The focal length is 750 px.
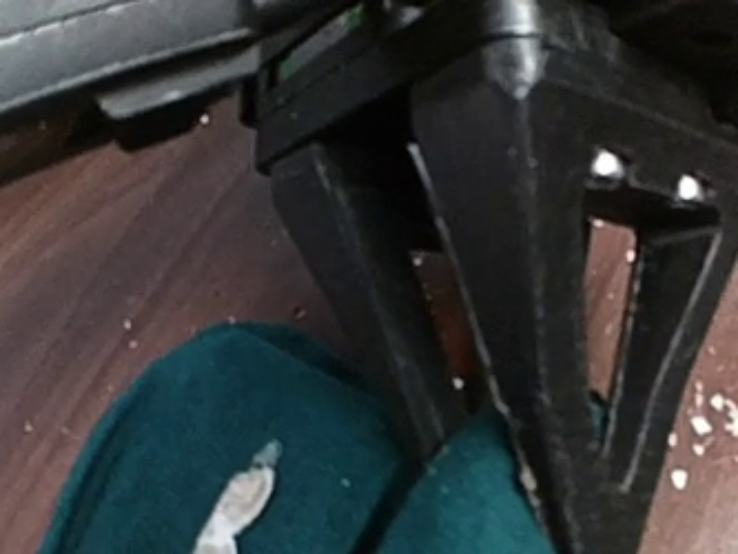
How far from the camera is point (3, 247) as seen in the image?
0.209 metres

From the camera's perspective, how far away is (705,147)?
0.345 ft

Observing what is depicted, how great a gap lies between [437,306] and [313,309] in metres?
0.030

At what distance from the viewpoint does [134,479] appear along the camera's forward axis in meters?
0.138

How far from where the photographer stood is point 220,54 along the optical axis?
0.080 metres

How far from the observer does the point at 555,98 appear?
85 mm

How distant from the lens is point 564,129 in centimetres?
8.7

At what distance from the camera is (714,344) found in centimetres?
16.3

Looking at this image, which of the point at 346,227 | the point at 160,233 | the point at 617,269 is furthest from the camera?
the point at 160,233

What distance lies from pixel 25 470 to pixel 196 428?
0.049m

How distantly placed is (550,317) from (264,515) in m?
0.070

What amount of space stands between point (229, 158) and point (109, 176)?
39mm

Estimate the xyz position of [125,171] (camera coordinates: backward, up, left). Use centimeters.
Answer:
(-22.5, 3.4, 7.6)

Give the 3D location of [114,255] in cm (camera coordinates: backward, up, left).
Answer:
(-20.0, 0.7, 7.1)

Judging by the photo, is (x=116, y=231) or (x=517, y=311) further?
(x=116, y=231)

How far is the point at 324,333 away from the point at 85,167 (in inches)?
4.32

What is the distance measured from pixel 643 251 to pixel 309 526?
7.6 centimetres

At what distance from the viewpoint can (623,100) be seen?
0.092 m

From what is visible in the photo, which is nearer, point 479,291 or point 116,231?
point 479,291

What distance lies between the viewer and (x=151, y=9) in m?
0.073

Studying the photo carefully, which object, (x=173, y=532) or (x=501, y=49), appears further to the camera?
(x=173, y=532)

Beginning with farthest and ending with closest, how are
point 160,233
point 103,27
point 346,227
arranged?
point 160,233
point 346,227
point 103,27

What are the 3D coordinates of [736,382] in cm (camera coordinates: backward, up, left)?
(-15.5, -2.3, -8.4)
